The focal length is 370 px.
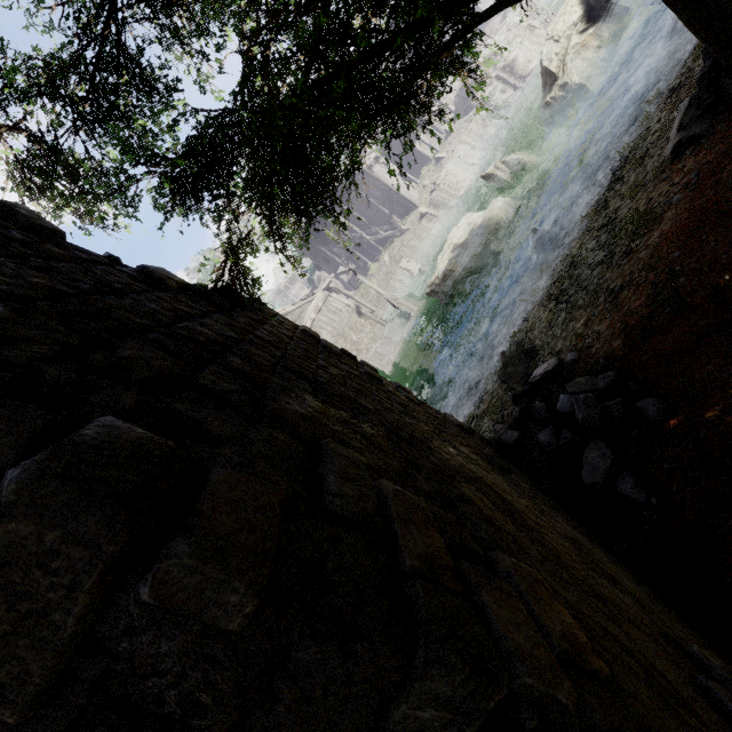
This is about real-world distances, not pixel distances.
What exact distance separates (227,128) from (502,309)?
13.1 metres

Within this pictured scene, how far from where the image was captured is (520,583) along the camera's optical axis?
205 centimetres

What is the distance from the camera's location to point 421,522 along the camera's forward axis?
6.60 ft

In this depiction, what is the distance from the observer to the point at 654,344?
5816 mm

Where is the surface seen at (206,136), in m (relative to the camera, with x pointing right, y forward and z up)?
(-1.85, 4.23, 2.65)

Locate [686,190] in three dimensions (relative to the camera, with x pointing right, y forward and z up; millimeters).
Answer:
(6201, 7074, 3393)

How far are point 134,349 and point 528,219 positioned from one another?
1976 cm

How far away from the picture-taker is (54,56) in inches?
159

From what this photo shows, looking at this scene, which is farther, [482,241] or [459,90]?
[459,90]

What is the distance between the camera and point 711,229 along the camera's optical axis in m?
5.86

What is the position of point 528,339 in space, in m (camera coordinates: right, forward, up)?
(4.86, 10.91, 0.80)

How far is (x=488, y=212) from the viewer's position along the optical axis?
2072 centimetres

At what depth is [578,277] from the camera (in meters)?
9.85

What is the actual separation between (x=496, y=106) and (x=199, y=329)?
135 feet

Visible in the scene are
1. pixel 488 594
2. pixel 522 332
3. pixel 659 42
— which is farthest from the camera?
pixel 659 42

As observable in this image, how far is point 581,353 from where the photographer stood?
7.75 meters

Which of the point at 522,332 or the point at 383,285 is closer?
the point at 522,332

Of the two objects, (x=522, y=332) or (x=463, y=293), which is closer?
(x=522, y=332)

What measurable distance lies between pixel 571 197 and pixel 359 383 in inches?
550

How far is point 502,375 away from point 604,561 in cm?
711

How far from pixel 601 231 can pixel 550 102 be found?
47.8 feet

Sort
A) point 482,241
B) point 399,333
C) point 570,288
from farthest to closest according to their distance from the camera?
1. point 399,333
2. point 482,241
3. point 570,288

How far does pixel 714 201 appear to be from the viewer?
243 inches
